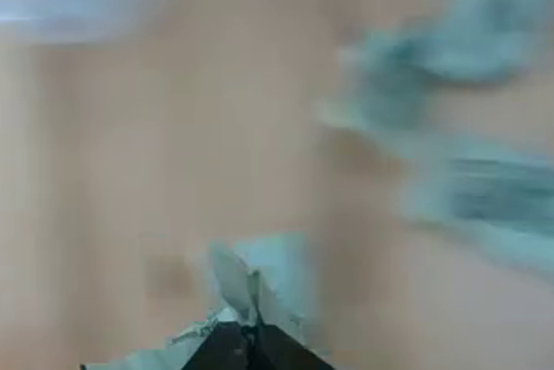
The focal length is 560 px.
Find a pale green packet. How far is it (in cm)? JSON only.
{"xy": [553, 218], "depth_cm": 15.9}
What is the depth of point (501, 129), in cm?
17.1
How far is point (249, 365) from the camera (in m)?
0.092
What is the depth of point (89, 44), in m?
0.242
